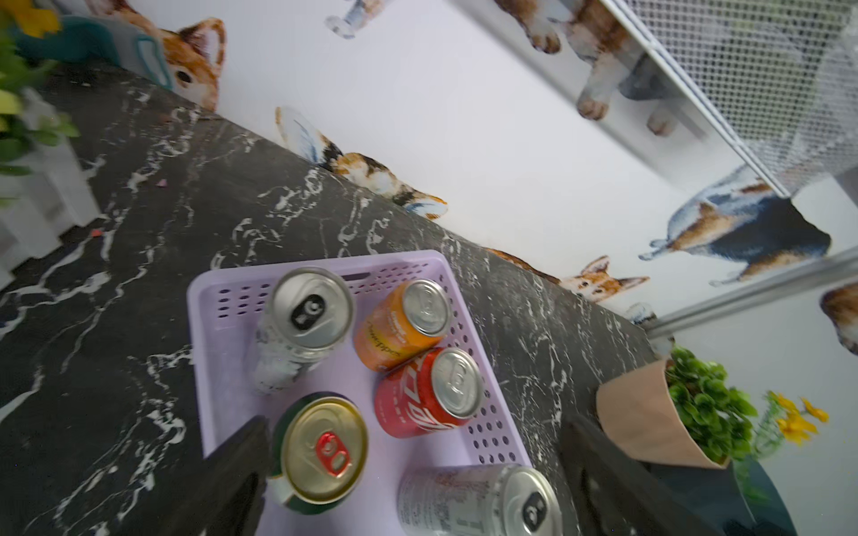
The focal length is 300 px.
To push the lavender basket located at (228,295) off the nearer of the photo's left and right edges, which side of it do I poke, right or left?
Answer: right
Sweeping a vertical line from the image's left edge toward its right, would it reach the tall silver can located at (498,499) before the green can located at (320,440)?
Answer: no
If you swept your gaze across the photo from one side edge to the other, which edge, right or left, should you start from to reach the lavender basket located at (228,295) as late as possible?
Answer: right
Which of the tall silver can located at (498,499) or the green can located at (320,440) would a right-to-left scan of the image pass over first?
Answer: the tall silver can
